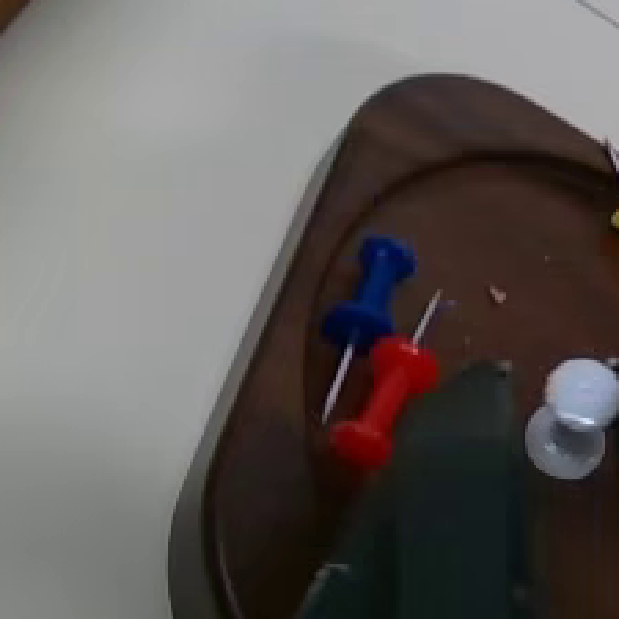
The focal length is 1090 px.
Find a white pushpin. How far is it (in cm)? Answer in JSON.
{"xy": [581, 397], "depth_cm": 10.7}
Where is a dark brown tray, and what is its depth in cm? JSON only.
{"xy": [502, 196], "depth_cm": 14.8}
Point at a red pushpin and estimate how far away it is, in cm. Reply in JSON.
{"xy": [403, 370], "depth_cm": 11.9}
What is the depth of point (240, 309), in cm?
12.6
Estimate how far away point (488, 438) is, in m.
0.07
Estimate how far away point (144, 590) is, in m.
0.10
